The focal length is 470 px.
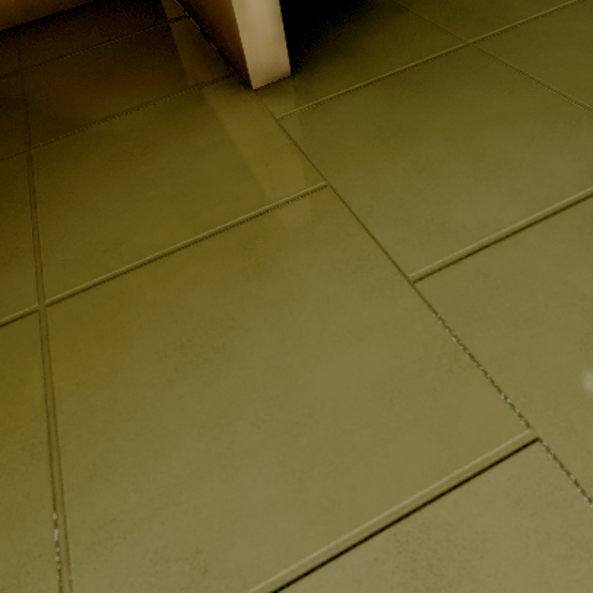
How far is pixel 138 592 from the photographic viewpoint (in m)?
0.51

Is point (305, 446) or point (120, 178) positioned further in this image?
point (120, 178)

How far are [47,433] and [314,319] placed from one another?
380mm

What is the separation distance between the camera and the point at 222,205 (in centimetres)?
83

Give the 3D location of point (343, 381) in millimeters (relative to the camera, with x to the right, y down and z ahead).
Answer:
(60, 104, 608)

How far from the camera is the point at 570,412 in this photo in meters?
0.55

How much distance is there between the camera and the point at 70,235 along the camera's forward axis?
844mm

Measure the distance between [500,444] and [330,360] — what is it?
0.22 meters

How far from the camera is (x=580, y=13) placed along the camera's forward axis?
104 centimetres

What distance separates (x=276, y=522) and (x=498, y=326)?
36cm

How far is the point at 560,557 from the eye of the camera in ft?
1.57

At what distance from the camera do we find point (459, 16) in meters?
1.11

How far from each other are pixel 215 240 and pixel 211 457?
0.35 metres

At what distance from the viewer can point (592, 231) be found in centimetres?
68

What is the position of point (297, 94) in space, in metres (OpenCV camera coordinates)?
(0.00, -0.46, 1.01)

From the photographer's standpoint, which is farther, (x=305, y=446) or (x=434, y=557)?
(x=305, y=446)

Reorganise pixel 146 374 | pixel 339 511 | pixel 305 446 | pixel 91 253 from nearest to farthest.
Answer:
pixel 339 511
pixel 305 446
pixel 146 374
pixel 91 253

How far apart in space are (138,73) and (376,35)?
63cm

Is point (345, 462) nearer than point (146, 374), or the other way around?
point (345, 462)

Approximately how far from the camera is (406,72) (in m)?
1.00

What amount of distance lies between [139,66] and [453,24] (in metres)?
0.83

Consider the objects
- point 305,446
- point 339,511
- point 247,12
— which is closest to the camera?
point 339,511

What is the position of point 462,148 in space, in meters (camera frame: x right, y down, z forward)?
(0.30, -0.27, 0.83)
